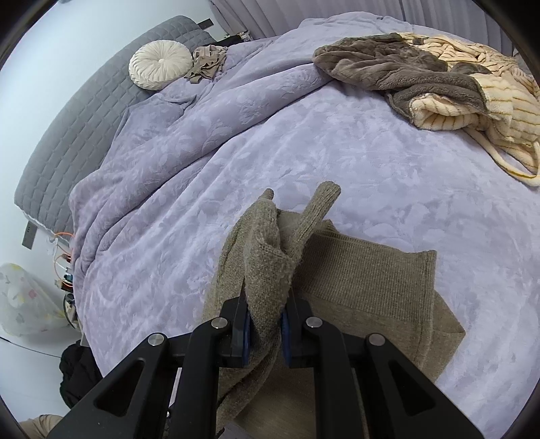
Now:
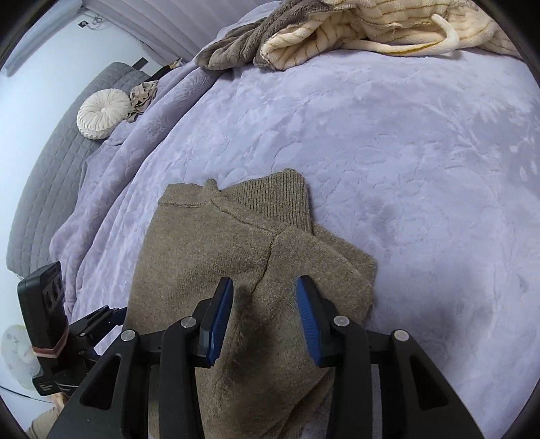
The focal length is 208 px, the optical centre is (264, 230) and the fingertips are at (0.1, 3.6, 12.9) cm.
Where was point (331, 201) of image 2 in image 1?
[453, 286]
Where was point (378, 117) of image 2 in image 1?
[490, 237]
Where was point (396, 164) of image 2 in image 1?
[489, 276]
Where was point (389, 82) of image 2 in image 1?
[501, 208]
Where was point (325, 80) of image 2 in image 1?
[466, 180]
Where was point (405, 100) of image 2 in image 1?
[505, 230]
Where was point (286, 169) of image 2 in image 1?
[432, 249]
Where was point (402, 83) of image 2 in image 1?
[507, 212]
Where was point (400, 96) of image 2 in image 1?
[504, 225]
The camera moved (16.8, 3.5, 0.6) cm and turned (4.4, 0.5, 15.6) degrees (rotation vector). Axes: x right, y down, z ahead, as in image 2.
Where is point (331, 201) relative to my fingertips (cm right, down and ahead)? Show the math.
Match in image 1: (453, 286)
Lens distortion: too large to triangulate
Estimated depth ≈ 13.8 cm
Right of the camera ≈ 4.7 cm
Down from the camera ≈ -2.1 cm
From the fingertips = (right, down, depth) - fingertips = (4.7, -2.1, 13.8) - (0.1, 3.6, 12.9) = (4.6, -5.7, 0.9) cm
Would the fingertips close on that exact spot? no
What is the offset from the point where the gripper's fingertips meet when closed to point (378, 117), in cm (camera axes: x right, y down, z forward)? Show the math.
Match in image 1: (490, 237)
Lens distortion: too large to triangulate
Estimated depth ≈ 12.7 cm
Right of the camera ≈ 8.9 cm
Down from the camera ≈ -8.9 cm
From the fingertips = (right, down, depth) - fingertips = (8.9, -8.9, 12.7) - (0.1, 3.6, 12.9) = (8.8, -12.5, -0.2) cm
Would the fingertips close on that exact spot? no
